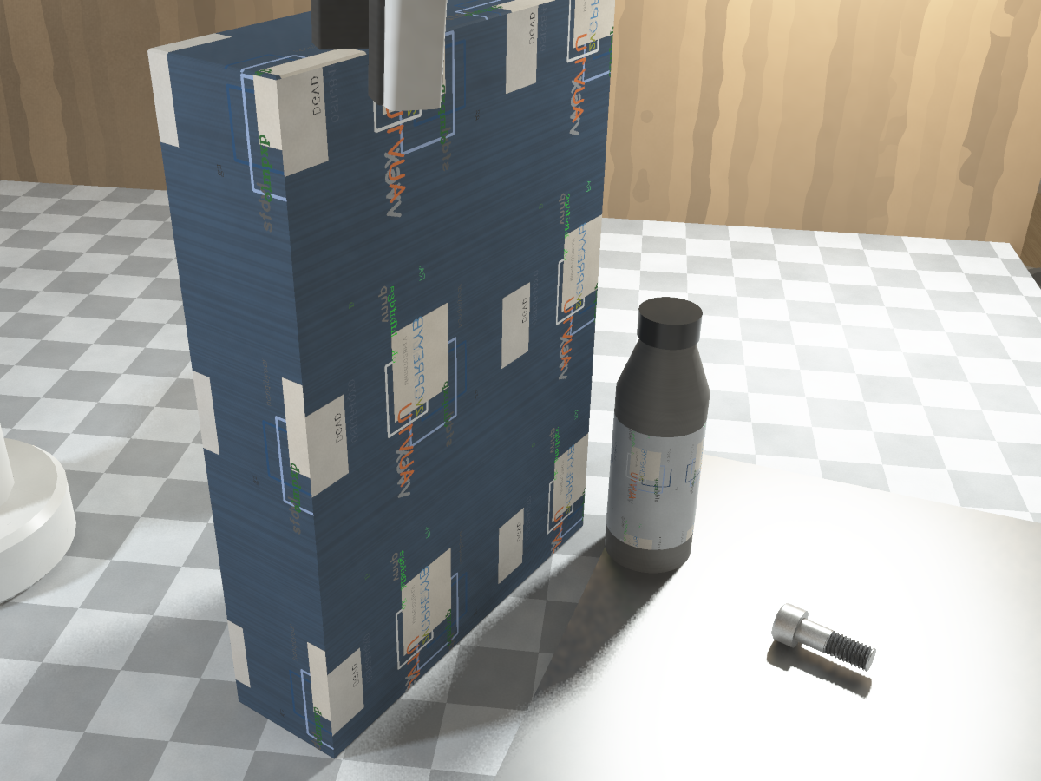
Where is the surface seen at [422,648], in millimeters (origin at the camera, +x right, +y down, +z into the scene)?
(-44, 115, 508)

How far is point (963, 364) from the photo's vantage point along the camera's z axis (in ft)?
2.591

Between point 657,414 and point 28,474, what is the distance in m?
0.326

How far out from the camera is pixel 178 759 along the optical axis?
0.472 meters

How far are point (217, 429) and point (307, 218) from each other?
0.103 meters

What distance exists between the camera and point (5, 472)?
0.568m

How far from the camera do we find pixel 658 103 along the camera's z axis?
3.146 ft

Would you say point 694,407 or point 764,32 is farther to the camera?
point 764,32

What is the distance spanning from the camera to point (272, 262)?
1.202 feet

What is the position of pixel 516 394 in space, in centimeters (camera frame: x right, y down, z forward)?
(-0.2, 0.2, 51.0)

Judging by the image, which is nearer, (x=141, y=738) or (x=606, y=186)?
(x=141, y=738)

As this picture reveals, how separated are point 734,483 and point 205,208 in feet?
1.238

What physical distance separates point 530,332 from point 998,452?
348 millimetres

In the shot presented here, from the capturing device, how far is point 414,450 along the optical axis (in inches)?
17.87

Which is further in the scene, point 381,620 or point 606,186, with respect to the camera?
point 606,186

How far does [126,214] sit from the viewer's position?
3.269ft

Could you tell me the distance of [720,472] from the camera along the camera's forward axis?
664 millimetres

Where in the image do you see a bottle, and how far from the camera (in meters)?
[657,440], 0.542 meters

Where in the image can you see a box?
(385, 336)
